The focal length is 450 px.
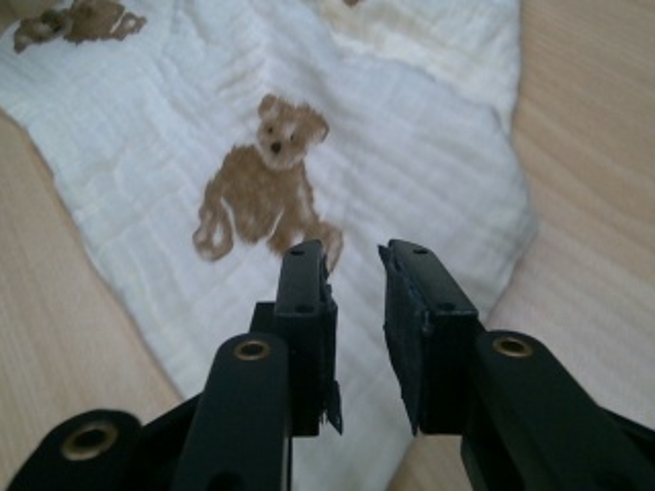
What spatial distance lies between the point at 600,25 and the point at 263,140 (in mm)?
156

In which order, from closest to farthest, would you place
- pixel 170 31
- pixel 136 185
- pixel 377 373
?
1. pixel 377 373
2. pixel 136 185
3. pixel 170 31

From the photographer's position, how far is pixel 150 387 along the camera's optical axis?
0.14 meters

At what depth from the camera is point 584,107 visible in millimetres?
175

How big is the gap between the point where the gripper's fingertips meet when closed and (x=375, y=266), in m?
0.04

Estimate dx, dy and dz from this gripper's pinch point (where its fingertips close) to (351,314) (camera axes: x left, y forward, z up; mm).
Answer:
(-1, 28, -15)

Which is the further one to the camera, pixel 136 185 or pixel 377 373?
pixel 136 185

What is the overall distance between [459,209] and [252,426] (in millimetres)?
125

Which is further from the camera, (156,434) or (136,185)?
(136,185)

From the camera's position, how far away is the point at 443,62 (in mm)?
195

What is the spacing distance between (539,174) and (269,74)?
0.404 feet

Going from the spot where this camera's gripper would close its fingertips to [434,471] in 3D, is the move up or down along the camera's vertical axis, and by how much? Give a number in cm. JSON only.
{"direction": "down", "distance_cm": 5.5}

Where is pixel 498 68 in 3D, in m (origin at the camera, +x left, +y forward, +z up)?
(-0.073, 0.190, 0.075)

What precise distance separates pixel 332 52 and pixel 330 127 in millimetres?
47

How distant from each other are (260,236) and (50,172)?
0.10m

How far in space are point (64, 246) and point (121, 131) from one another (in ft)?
0.19

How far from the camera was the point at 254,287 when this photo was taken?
0.503ft

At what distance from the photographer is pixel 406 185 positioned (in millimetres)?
167

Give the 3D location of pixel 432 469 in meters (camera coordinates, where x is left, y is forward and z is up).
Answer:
(-0.029, 0.122, -0.061)

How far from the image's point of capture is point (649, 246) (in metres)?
0.15

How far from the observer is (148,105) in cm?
20.3

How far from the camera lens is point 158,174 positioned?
7.18 inches

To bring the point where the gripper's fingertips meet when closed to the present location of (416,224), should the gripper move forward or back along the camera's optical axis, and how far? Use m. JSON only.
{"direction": "forward", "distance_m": 0.046}

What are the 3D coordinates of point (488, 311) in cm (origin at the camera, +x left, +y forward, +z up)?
(-5.0, 14.1, -2.1)

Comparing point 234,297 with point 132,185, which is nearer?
point 234,297

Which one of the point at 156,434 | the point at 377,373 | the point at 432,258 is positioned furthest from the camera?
the point at 377,373

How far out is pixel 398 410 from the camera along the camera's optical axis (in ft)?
0.43
